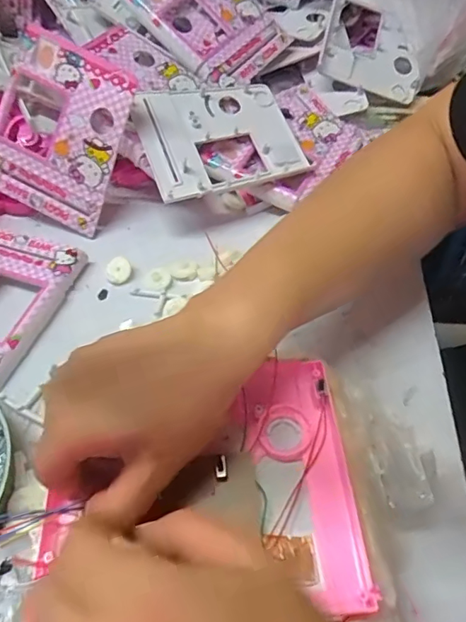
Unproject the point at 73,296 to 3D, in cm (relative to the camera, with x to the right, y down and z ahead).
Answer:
(-13.2, -1.2, 40.1)

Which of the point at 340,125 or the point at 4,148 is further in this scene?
the point at 340,125

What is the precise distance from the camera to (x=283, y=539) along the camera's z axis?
255mm

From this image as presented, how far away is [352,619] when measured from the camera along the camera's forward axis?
0.23 meters

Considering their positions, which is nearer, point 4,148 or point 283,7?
point 4,148

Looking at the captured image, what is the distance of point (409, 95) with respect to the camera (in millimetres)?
529

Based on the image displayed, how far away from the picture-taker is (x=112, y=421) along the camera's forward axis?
0.22 metres

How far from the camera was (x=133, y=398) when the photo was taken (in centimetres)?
22.4

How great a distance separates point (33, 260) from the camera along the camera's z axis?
40.5cm

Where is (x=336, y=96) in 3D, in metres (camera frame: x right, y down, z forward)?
(0.110, -0.228, 0.524)

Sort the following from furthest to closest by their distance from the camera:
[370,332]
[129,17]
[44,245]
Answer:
[129,17] > [44,245] > [370,332]

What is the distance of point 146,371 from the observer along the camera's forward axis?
228mm

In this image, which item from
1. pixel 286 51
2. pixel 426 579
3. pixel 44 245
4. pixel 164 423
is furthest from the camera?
pixel 286 51

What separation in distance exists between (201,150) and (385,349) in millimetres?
240

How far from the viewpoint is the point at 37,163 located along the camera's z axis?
0.42 m

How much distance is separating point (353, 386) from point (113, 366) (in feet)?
0.60

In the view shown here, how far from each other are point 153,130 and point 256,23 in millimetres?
184

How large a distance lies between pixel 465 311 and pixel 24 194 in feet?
3.04

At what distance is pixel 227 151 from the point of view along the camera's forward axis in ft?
1.50

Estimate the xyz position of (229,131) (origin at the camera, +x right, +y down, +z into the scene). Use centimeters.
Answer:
(-0.4, -16.5, 44.7)

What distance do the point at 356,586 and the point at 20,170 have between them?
40.3cm

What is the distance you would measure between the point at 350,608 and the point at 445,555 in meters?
0.08

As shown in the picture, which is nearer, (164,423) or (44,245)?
(164,423)
